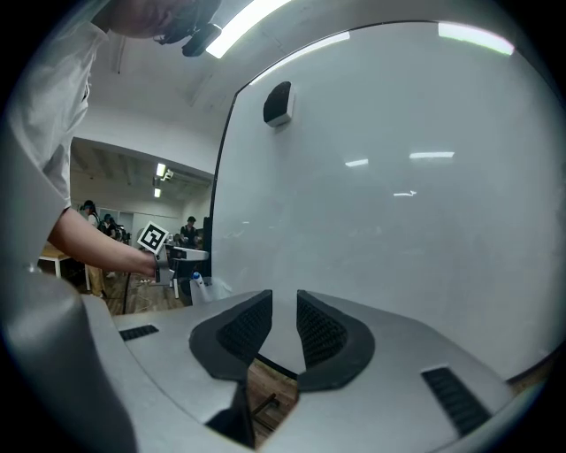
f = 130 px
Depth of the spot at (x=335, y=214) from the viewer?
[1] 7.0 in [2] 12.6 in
[1] 7.0 in
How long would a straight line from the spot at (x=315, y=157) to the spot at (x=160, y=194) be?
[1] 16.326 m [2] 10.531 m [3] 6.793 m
[3] 6.793 m
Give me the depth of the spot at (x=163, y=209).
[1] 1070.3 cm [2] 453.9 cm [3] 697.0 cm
[2] 453.9 cm
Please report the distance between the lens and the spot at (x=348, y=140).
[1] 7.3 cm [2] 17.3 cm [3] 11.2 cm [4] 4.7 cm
[2] 17.3 cm
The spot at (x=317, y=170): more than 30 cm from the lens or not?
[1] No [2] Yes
[1] No
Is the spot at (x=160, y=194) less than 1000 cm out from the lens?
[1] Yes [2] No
[1] Yes
